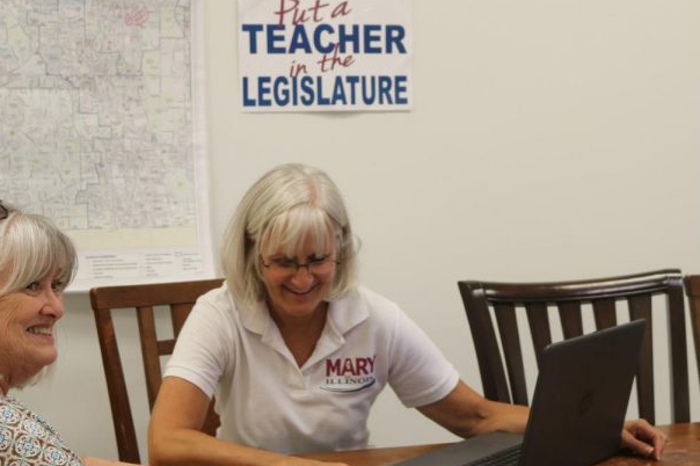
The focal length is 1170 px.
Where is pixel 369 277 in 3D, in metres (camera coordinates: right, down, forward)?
(0.05, 0.12, 3.13)

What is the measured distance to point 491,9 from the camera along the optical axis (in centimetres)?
322

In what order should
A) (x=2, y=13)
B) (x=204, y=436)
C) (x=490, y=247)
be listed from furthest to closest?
(x=490, y=247), (x=2, y=13), (x=204, y=436)

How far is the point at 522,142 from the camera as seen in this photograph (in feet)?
10.7

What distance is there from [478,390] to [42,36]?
1.49 metres

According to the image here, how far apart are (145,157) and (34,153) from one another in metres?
0.27

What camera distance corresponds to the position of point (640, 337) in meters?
2.07

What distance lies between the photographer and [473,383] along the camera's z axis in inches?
129

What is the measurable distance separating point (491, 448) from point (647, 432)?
0.28 m

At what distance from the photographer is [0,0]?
9.06 ft

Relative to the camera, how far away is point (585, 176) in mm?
3345

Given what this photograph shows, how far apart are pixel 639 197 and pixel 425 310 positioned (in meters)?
0.72

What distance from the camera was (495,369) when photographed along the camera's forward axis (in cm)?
247

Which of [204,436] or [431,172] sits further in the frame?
[431,172]

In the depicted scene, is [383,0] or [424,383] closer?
[424,383]

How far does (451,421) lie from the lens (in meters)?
2.44

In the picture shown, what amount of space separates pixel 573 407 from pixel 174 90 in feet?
4.78

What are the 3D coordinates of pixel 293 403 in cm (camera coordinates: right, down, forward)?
(-11, 34, 230)

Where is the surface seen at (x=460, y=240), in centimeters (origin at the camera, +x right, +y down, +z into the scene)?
(30, 2, 322)

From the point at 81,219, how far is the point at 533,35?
4.38ft

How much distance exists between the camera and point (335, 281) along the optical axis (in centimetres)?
234

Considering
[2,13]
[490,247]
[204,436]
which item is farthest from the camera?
[490,247]

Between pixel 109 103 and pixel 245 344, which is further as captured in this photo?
pixel 109 103
